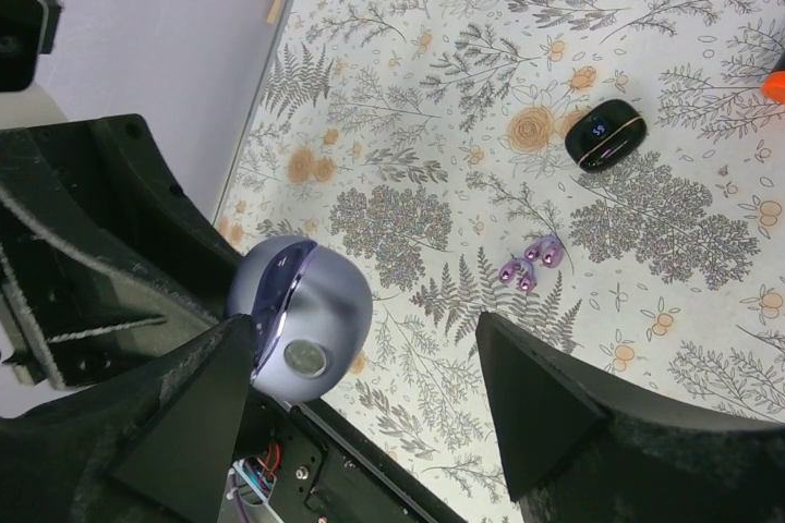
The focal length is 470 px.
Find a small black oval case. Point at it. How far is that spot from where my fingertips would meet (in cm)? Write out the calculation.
Where the fingertips would meet: at (364, 325), depth ~ 14.9 cm
Small black oval case: at (605, 135), depth ~ 34.8 cm
Forward = object depth - fingertip depth = 34.8 - 14.9 = 19.9 cm
Right of the fingertips ~ 17.7 cm
Down from the fingertips ~ -11.6 cm
Distance = sqrt(forward**2 + right**2 + down**2) = sqrt(19.9**2 + 17.7**2 + (-11.6)**2) = 29.0 cm
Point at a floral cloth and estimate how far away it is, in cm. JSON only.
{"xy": [406, 163], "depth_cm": 48.3}
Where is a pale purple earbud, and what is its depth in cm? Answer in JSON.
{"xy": [547, 247], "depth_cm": 37.9}
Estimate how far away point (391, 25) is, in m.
0.508
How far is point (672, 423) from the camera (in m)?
0.065
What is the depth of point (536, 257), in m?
0.388
